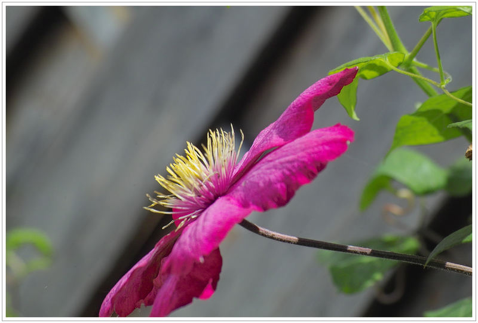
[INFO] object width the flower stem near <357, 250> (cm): 0.2
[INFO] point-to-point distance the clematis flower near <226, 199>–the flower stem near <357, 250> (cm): 4.7
